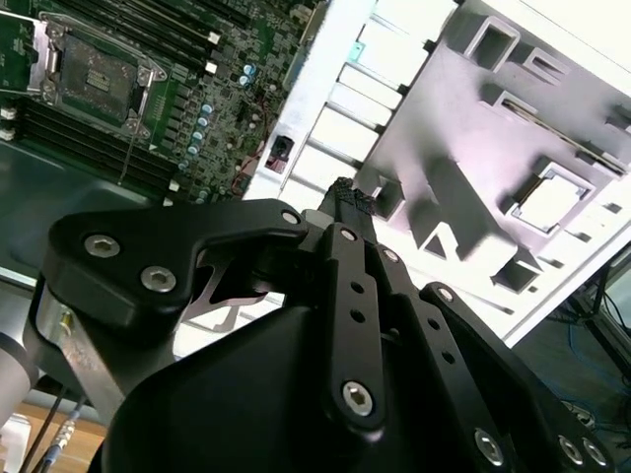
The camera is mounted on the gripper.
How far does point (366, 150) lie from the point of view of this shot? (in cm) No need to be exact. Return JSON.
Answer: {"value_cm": 37}
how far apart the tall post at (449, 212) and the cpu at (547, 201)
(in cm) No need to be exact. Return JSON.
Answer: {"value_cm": 12}
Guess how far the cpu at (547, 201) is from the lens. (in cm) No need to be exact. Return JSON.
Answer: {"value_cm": 37}
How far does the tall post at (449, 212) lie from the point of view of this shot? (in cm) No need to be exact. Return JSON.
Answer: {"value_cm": 32}
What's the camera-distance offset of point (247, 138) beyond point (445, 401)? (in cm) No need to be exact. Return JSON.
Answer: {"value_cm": 28}
